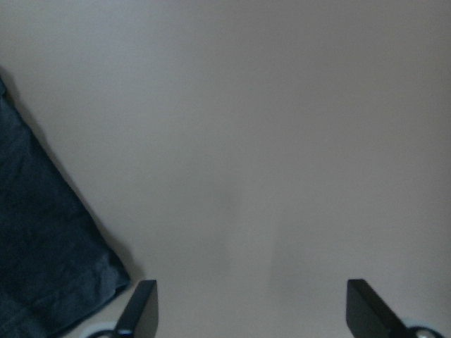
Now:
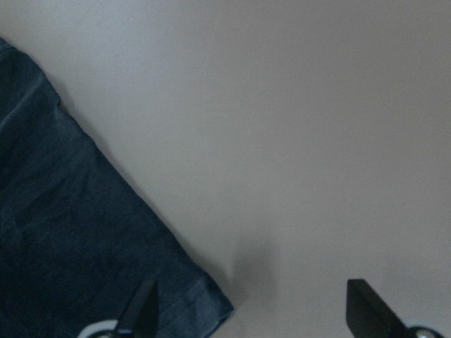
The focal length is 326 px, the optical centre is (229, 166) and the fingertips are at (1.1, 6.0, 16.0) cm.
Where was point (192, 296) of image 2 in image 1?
[98, 268]
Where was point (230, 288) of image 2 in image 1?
[132, 263]
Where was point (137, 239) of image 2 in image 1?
[58, 217]
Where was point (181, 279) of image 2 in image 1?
[90, 253]
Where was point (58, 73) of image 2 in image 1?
[8, 66]
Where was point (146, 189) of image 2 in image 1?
[73, 175]
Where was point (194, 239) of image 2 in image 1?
[109, 221]
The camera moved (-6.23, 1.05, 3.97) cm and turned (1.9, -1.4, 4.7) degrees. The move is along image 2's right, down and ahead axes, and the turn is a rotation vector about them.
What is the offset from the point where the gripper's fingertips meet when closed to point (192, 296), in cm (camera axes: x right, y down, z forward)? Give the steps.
Match in image 1: (98, 268)
Lens distortion: small
Without the rotation = (98, 268) rotated by (-1.9, 1.4, -4.7) degrees = (115, 289)
Shift in x = 115 - 192 = -77 px
Pixels from centre = 115 - 229 = -114 px
Depth = (focal length · move right - pixels from centre · move ahead) / shift = (326 · (-6.23) - (-114) · 3.97) / (-77) = (-2030.98 - (-452.58)) / (-77) = -1578.4 / (-77) = 20.5 cm
Right of the camera = (x - centre x) · depth / focal length = (192 - 229) · 20.5 / 326 = -2.3 cm
Down from the camera = (y - centre y) · depth / focal length = (296 - 166) · 20.5 / 326 = 8.2 cm
Offset = (right, down, depth) - fingertips = (-2.3, 8.2, 20.5) - (1.1, 6.0, 16.0) = (-3.4, 2.2, 4.5) cm
Between the fingers? no
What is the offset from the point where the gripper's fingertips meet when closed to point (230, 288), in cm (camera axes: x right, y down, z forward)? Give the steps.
Match in image 1: (132, 263)
Lens distortion: small
Without the rotation = (132, 263) rotated by (-1.9, 1.4, -4.7) degrees = (148, 282)
Shift in x = 148 - 230 = -82 px
Pixels from centre = 148 - 229 = -81 px
Depth = (focal length · move right - pixels from centre · move ahead) / shift = (326 · (-6.23) - (-81) · 3.97) / (-82) = (-2030.98 - (-321.57)) / (-82) = -1709.41 / (-82) = 20.8 cm
Right of the camera = (x - centre x) · depth / focal length = (230 - 229) · 20.8 / 326 = 0.1 cm
Down from the camera = (y - centre y) · depth / focal length = (288 - 166) · 20.8 / 326 = 7.8 cm
Offset = (right, down, depth) - fingertips = (0.1, 7.8, 20.8) - (1.1, 6.0, 16.0) = (-1.0, 1.8, 4.8) cm
Between the fingers? no
